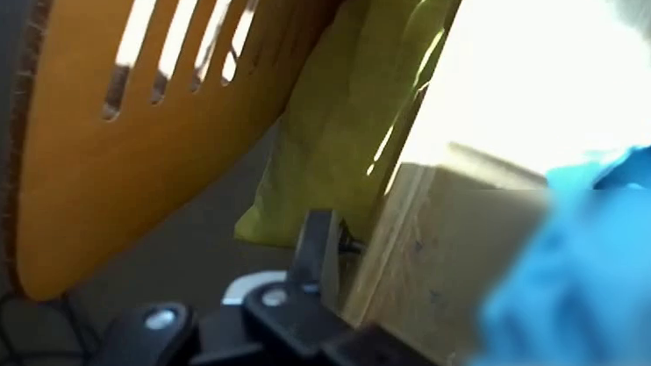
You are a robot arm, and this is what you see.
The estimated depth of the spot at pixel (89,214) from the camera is 37.8 centimetres.
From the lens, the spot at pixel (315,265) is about 13.0 centimetres away.
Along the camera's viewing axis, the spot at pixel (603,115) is 30.9 centimetres out.
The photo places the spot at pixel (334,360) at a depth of 9.2 centimetres.
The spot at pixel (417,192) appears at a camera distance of 33.1 centimetres.
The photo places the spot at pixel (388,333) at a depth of 9.7 centimetres.
